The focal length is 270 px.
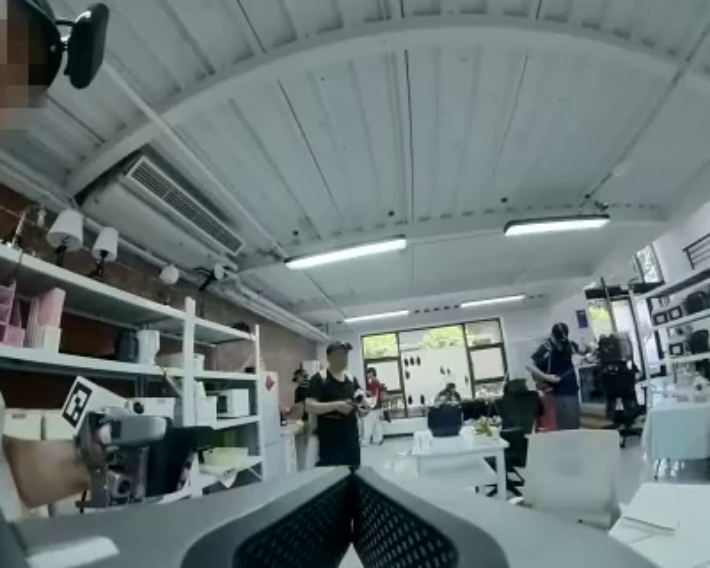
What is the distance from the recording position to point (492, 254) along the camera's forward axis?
380.2 centimetres

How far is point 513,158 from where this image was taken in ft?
6.822

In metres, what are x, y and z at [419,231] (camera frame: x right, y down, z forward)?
(0.691, -0.572, 2.882)

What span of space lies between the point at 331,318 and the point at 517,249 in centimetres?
346.6

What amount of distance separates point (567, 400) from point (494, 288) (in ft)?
8.116

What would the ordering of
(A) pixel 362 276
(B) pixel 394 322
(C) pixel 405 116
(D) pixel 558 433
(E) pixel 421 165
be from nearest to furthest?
(D) pixel 558 433 → (C) pixel 405 116 → (E) pixel 421 165 → (A) pixel 362 276 → (B) pixel 394 322

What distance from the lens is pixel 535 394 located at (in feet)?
6.789

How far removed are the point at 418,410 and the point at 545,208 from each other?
13.092 ft

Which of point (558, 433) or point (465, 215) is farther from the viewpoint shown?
point (465, 215)

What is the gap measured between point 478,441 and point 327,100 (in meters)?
2.376

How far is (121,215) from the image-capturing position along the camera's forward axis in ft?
5.806

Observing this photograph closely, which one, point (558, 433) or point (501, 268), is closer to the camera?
point (558, 433)

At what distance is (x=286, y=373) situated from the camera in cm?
474.2

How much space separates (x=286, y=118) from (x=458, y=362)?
4.735m

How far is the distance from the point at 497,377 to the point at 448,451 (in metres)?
3.909

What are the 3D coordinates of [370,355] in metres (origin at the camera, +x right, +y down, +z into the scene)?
(0.301, 1.412, 5.159)

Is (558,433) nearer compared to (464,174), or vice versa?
(558,433)

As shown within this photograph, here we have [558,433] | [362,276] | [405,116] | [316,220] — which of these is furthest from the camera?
[362,276]

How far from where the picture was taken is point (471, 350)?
15.895 ft

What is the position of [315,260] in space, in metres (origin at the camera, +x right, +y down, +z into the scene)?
(-0.398, -0.244, 2.702)

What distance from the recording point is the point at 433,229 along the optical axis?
9.375 ft

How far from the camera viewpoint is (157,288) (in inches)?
93.84

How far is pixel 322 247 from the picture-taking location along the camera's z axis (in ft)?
10.275
